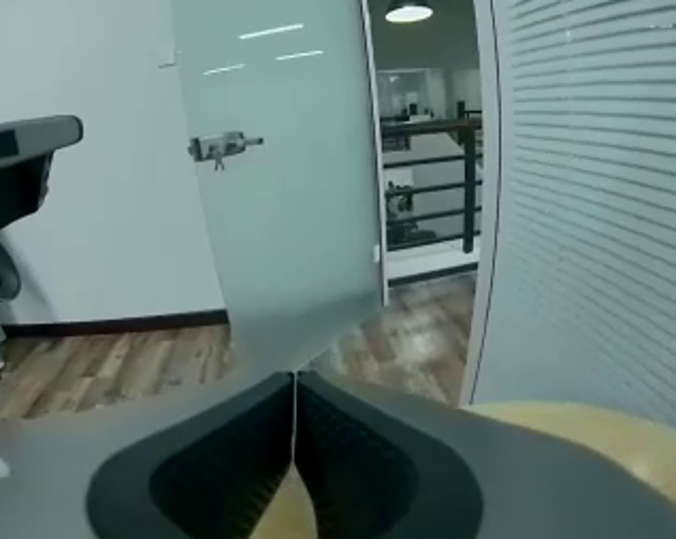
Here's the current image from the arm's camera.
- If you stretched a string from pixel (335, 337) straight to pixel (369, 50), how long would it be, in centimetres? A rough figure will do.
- Around 139 cm, point to point.
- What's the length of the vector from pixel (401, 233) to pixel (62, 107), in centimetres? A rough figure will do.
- roughly 209 cm
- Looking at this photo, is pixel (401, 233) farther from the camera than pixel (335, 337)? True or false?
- true
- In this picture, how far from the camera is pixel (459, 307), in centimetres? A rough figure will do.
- I'd say 178 cm.
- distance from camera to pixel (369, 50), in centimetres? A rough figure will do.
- 125 cm, roughly.
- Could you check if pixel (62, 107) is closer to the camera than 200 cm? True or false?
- true
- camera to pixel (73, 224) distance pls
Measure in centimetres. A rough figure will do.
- Depth: 136 cm.
